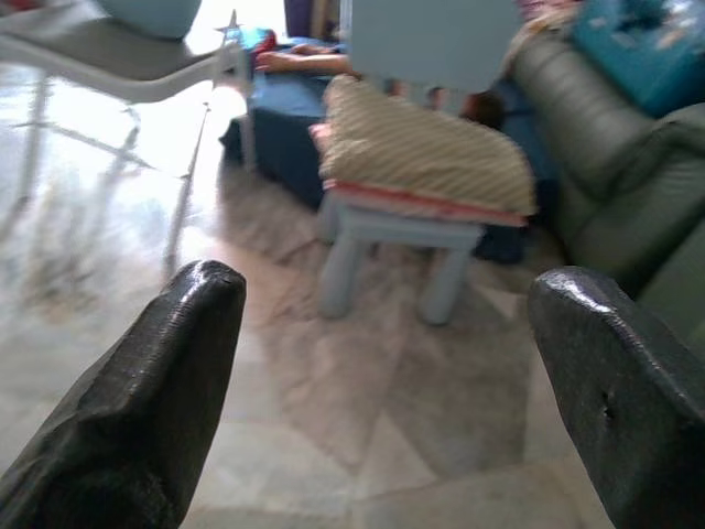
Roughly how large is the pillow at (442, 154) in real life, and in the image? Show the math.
Physical size ≈ 39.8 cm
Edges: (330, 130), (529, 174)
Size in the image = √((529 - 330)² + (174 - 130)²) = 204 px
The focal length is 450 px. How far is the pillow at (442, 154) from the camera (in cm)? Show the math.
Distance = focal length · physical size / size in the image = 450 · 39.8 / 204 = 87.8 cm
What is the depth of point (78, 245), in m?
0.999
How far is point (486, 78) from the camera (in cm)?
96.0
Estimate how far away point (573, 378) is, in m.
0.083
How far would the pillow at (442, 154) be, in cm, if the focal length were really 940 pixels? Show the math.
Distance = focal length · physical size / size in the image = 940 · 39.8 / 204 = 183.4 cm
